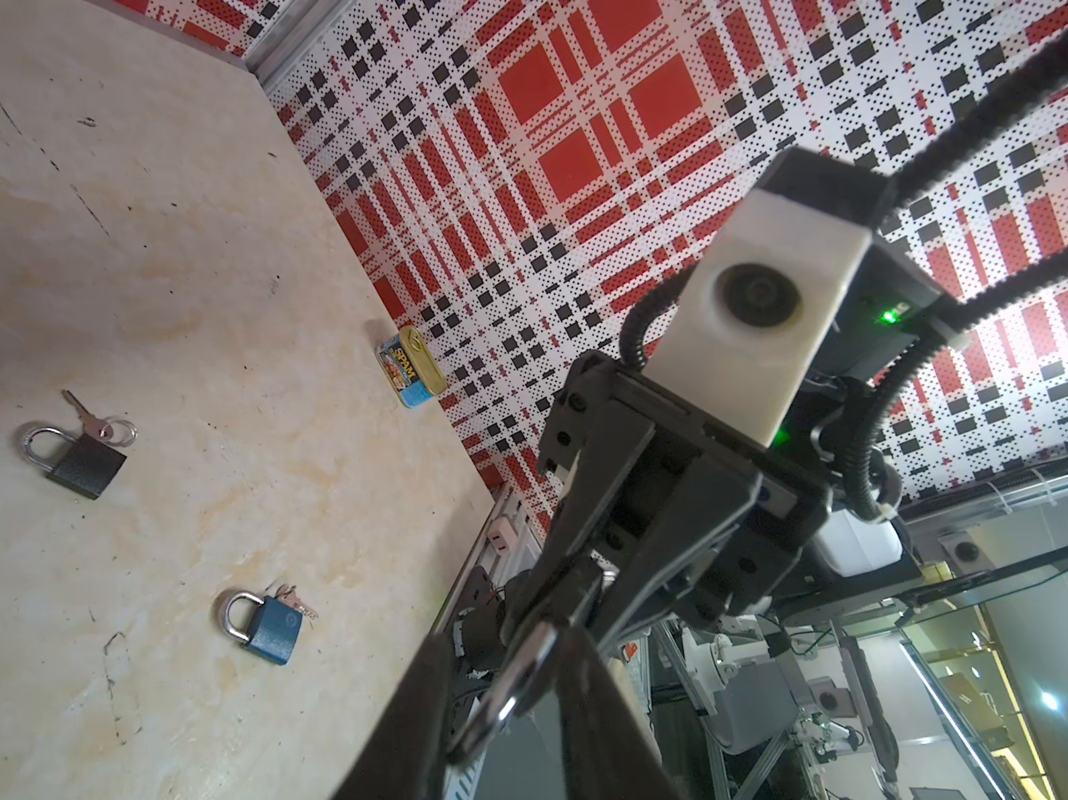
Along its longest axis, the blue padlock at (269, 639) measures 2.4 inches.
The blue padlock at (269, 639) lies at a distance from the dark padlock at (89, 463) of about 6.6 inches.
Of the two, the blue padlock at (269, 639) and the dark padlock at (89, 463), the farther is the blue padlock.
